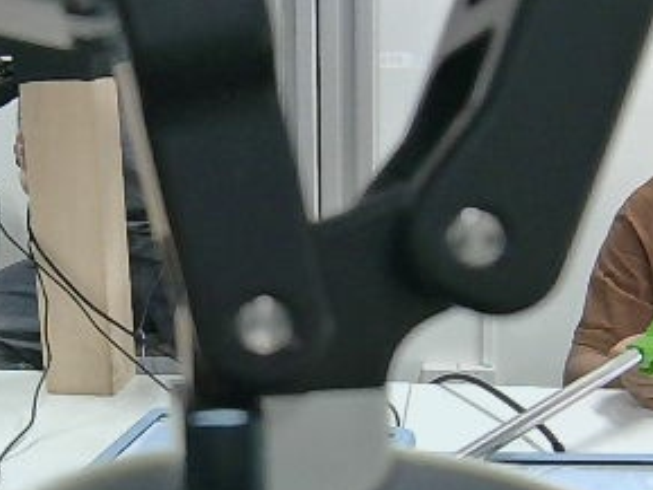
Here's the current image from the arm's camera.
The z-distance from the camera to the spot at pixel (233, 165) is 106 millimetres.
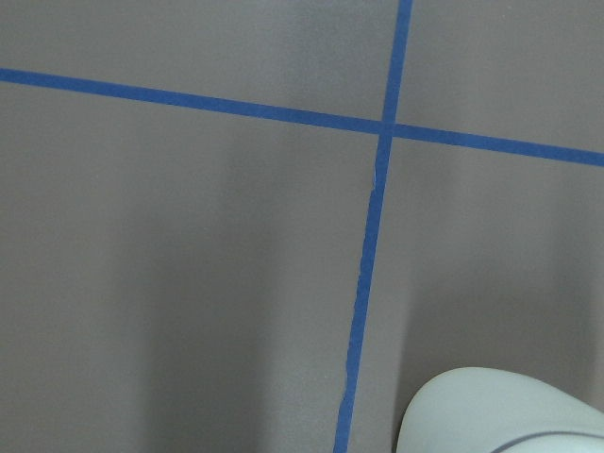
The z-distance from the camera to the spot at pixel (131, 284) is 324 millimetres.
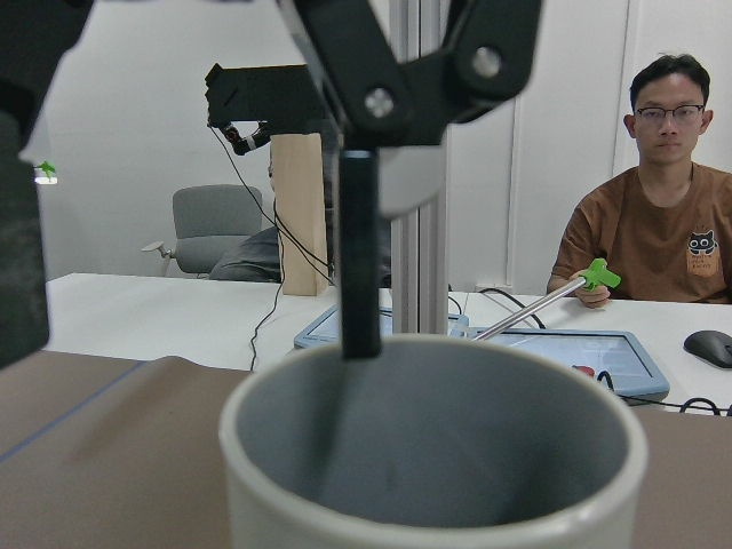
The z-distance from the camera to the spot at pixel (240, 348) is 1039 millimetres.
